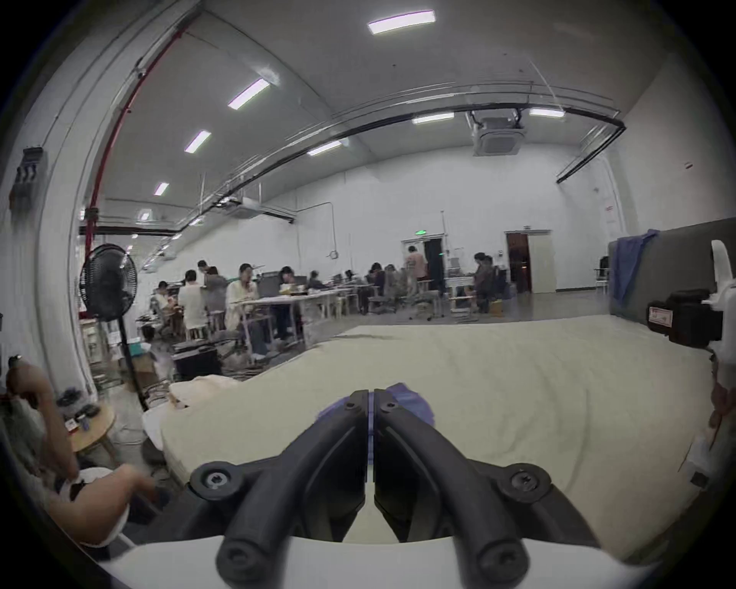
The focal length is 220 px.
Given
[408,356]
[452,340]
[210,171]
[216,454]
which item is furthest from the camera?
[210,171]

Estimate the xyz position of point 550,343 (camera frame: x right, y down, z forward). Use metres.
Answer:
(0.829, 0.220, 0.752)

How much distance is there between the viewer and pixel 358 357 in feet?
3.15

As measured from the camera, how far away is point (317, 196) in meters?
8.35

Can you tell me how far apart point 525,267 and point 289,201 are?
975.7cm

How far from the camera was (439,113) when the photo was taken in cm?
285.9

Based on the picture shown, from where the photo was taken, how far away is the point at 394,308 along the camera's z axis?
525.9cm

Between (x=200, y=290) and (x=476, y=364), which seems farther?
(x=200, y=290)

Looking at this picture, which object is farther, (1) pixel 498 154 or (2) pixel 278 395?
(1) pixel 498 154

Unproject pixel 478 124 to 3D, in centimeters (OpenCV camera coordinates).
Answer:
(199.3, -307.3, 281.2)

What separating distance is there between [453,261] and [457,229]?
106.9 cm

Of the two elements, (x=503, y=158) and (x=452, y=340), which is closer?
(x=452, y=340)

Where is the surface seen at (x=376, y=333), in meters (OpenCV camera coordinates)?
(0.051, 0.236, 1.344)

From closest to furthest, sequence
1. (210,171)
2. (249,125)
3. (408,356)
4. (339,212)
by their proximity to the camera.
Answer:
(408,356), (249,125), (210,171), (339,212)

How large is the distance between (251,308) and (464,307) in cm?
383.7

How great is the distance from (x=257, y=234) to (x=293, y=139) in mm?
6005

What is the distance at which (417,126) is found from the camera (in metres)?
5.14

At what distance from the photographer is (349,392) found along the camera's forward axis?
649 mm

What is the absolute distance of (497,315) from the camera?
3557 mm

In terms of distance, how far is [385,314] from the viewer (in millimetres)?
5064

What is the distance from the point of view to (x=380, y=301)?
522.0 cm

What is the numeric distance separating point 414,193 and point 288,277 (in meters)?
5.95

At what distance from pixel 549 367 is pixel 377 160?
8.41m
